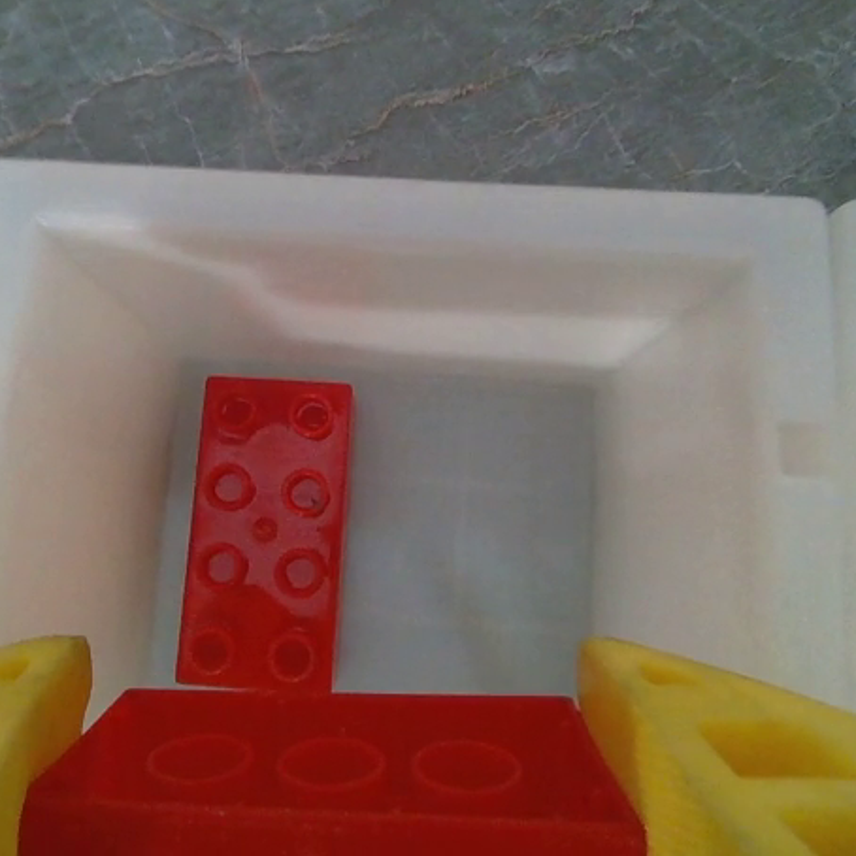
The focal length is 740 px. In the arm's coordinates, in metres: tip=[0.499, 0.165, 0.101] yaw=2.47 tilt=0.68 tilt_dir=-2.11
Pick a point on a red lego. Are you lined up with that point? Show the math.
Red lego: pixel (332, 781)
Spot straight below the gripper: (342, 674)
Offset right in the picture ≈ 0.001 m
Offset up in the picture ≈ -0.007 m
Picture right, in the arm's axes = (cos(yaw), sin(yaw)) = (cos(2.47), sin(2.47)) = (-0.783, 0.622)
Picture up, in the arm's axes = (-sin(yaw), cos(yaw)) = (-0.622, -0.783)
Move = offset right * picture right + offset up * picture up = 0.001 * (-0.783, 0.622) + (-0.007) * (-0.622, -0.783) = (0.004, 0.006) m
New position = tip + move = (0.499, 0.165) + (0.004, 0.006) = (0.503, 0.171) m
Length of the move = sqrt(0.004^2 + 0.006^2) = 0.007 m
Lined up (within 0.02 m)? 0.007 < 0.02, so yes
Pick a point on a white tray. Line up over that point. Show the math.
White tray: pixel (389, 234)
Spot straight below the gripper: (342, 674)
Offset right in the picture ≈ 0.008 m
Offset up in the picture ≈ 0.060 m
Picture right, in the arm's axes = (cos(yaw), sin(yaw)) = (cos(2.47), sin(2.47)) = (-0.783, 0.622)
Picture up, in the arm's axes = (-sin(yaw), cos(yaw)) = (-0.622, -0.783)
Move = offset right * picture right + offset up * picture up = 0.008 * (-0.783, 0.622) + 0.060 * (-0.622, -0.783) = (-0.044, -0.042) m
New position = tip + move = (0.499, 0.165) + (-0.044, -0.042) = (0.455, 0.123) m
Length of the move = sqrt((-0.044)^2 + (-0.042)^2) = 0.061 m
Already lined up (within 0.02 m)? 0.061 >= 0.02, so no
